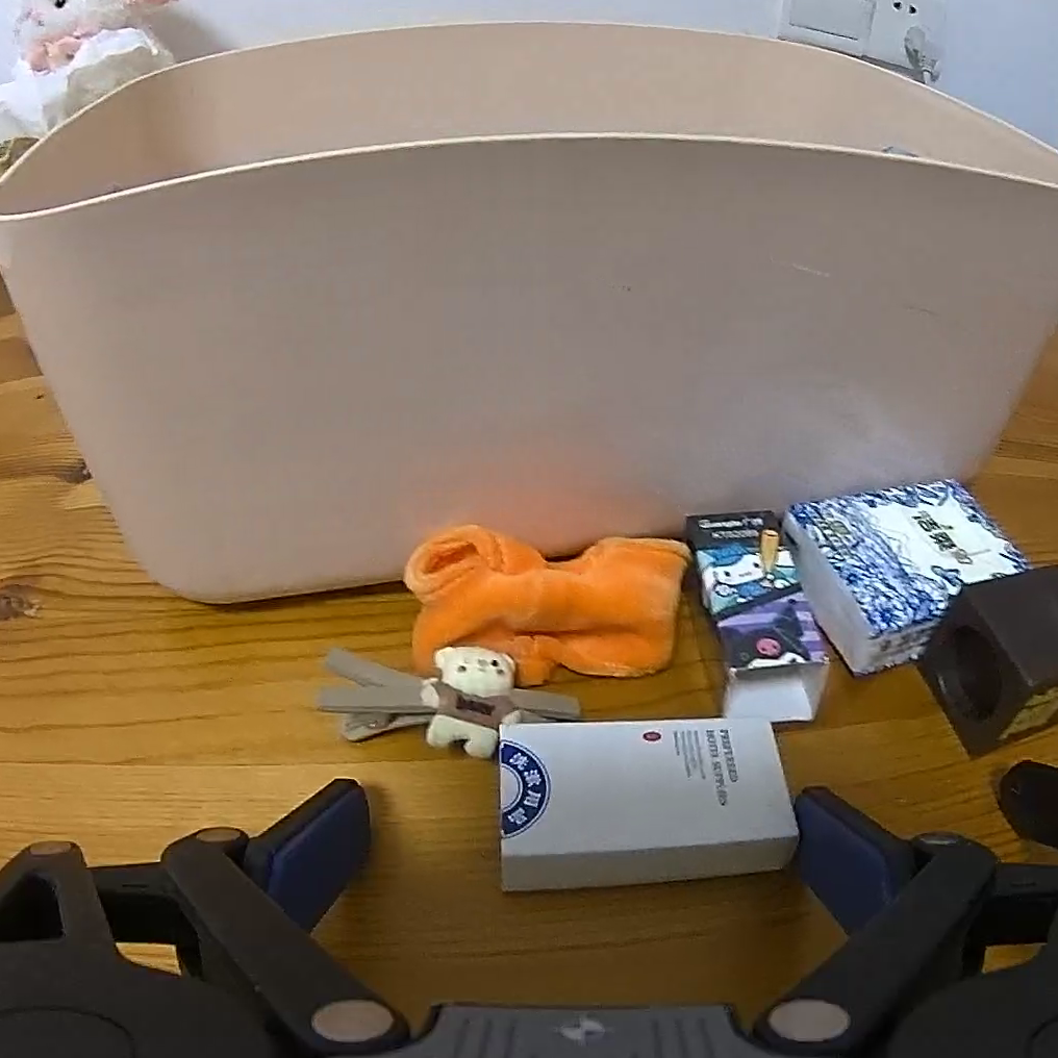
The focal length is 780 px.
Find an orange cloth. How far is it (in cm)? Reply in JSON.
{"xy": [551, 606], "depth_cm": 17.2}
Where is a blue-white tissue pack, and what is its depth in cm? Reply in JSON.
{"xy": [905, 571], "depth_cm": 18.7}
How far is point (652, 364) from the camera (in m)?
0.156
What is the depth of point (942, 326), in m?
0.170
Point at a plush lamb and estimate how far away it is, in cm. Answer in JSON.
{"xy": [92, 22], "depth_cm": 35.8}
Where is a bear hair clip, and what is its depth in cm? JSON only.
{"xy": [455, 701], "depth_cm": 16.2}
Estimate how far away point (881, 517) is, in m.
0.200
